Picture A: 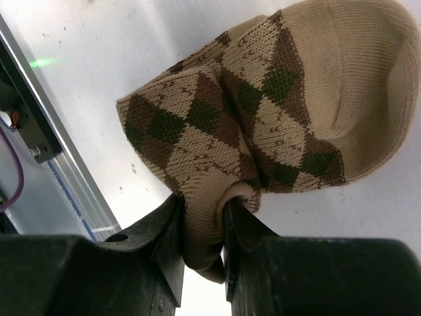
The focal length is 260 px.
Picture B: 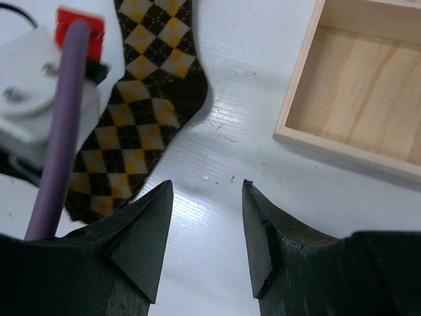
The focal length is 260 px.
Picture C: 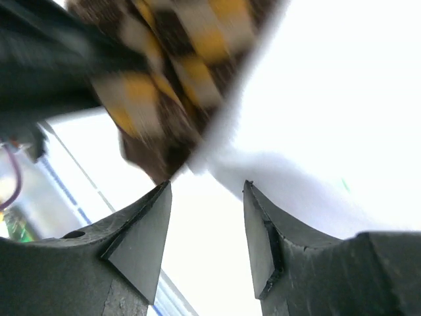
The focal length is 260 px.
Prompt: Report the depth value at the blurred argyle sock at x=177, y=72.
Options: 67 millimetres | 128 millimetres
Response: 128 millimetres

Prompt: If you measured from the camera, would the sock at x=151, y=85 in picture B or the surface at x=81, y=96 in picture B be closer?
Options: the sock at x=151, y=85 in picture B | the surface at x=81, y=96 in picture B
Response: the surface at x=81, y=96 in picture B

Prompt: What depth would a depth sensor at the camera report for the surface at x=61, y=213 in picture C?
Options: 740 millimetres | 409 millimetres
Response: 409 millimetres

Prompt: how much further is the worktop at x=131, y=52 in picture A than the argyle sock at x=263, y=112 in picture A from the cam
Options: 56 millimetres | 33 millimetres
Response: 56 millimetres

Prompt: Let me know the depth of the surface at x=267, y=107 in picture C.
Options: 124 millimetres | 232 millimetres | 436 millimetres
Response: 124 millimetres

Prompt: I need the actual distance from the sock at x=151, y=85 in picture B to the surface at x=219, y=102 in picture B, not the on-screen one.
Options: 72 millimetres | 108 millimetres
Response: 72 millimetres

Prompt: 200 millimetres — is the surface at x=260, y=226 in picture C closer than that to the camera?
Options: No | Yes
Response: Yes

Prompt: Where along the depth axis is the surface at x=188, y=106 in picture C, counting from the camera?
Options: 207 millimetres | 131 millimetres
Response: 131 millimetres

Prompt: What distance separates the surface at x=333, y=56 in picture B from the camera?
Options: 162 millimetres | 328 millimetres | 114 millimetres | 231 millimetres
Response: 231 millimetres

